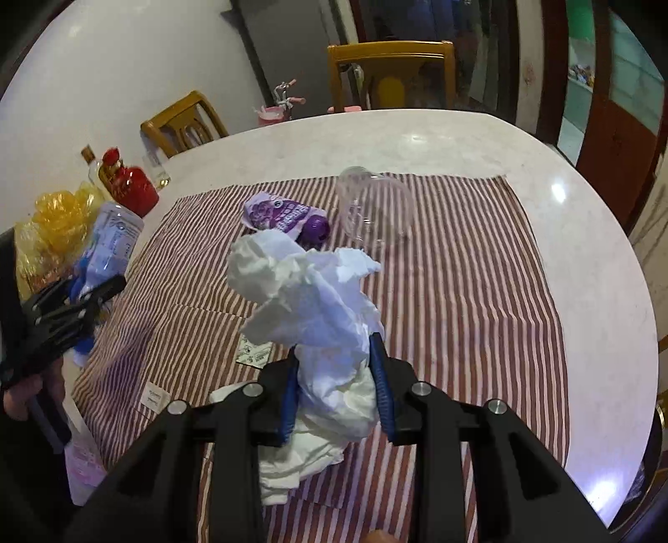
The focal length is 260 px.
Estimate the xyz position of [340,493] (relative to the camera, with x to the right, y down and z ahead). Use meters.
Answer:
(0.001, 0.156, 0.133)

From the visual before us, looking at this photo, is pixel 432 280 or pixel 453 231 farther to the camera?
pixel 453 231

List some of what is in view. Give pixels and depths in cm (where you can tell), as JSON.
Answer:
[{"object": "red bottle", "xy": [134, 188], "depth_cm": 41.6}, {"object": "crumpled white tissue wad", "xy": [309, 293], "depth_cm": 8.8}, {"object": "clear plastic cup", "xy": [376, 209]}, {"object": "purple snack pouch", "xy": [280, 213], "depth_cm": 29.3}, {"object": "round white table", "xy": [585, 251]}, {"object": "clear bottle", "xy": [92, 163]}]

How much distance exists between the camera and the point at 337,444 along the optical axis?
89 millimetres

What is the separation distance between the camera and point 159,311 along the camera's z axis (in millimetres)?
270

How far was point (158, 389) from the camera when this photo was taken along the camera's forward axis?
20.4 centimetres

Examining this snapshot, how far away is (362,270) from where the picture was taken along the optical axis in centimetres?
11.0

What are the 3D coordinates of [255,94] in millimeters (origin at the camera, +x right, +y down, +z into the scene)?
(-578, -1266, 1384)

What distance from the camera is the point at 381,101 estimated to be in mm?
670

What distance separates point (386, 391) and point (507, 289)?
0.622ft

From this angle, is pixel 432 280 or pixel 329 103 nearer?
pixel 432 280

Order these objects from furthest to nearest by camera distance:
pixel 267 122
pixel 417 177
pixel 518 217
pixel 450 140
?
pixel 267 122, pixel 450 140, pixel 417 177, pixel 518 217

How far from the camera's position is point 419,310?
210 mm

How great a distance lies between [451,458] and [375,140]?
475 millimetres

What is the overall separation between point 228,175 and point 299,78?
1.411 metres

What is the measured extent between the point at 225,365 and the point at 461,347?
0.683 feet

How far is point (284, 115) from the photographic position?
1.239 meters

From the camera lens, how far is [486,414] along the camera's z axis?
0.200ft
